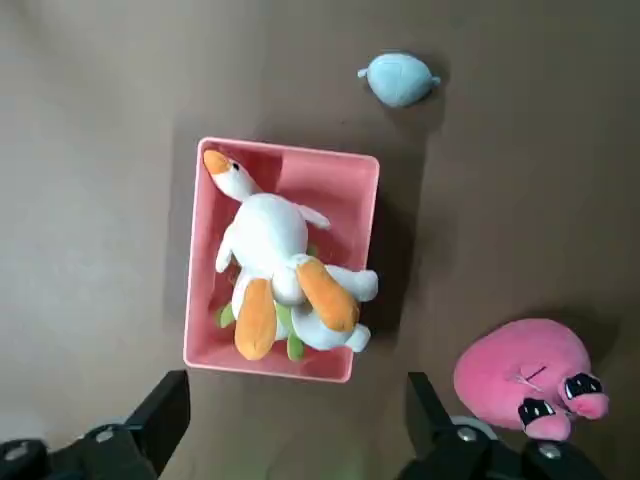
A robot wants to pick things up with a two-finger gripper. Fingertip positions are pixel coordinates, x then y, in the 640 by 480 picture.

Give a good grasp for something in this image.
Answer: [[398, 110], [403, 52]]

